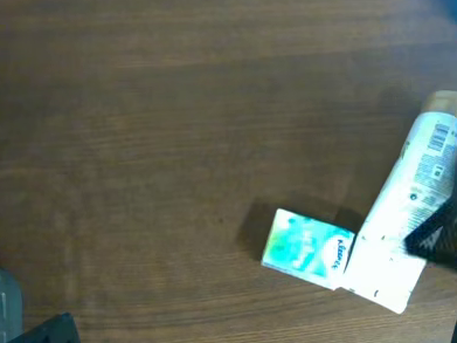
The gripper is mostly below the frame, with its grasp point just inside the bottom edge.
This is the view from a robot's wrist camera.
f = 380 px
Q1. lateral delta fingertips to the white tube at (416, 179)
A rough figure will do. Spell it out.
A1. Fourteen centimetres right.

Q2. How far is the white tube at (416, 179) beyond where the jaws currently end, along the gripper axis? A rough figure will do. Spell it out.
A2. Twenty-five centimetres.

